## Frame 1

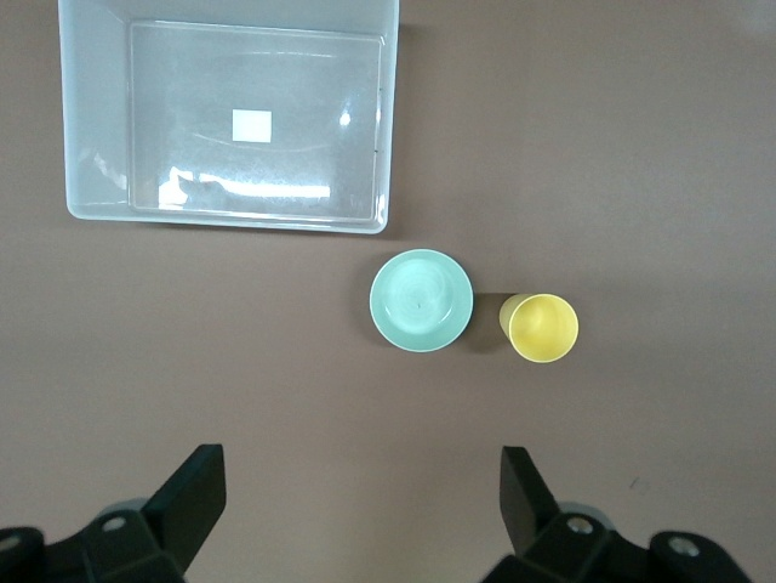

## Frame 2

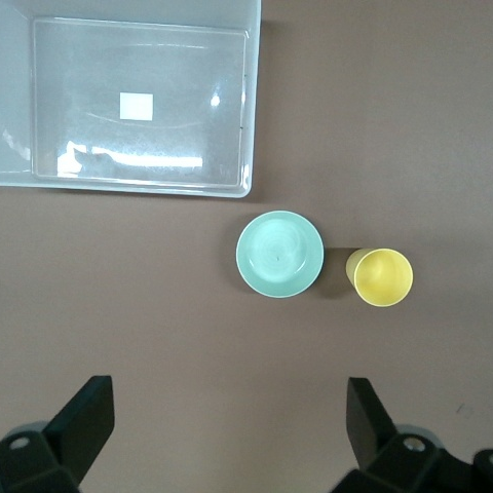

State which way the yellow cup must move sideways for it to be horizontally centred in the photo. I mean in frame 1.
left
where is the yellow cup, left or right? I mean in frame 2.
right
